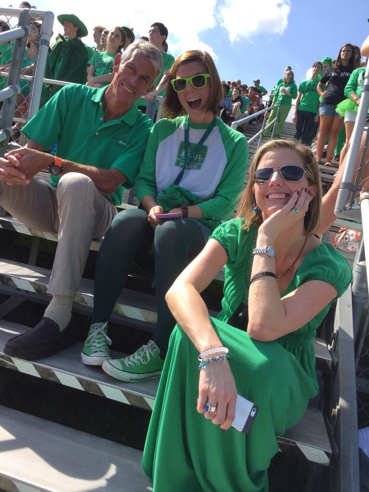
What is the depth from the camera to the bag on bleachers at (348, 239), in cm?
371.1
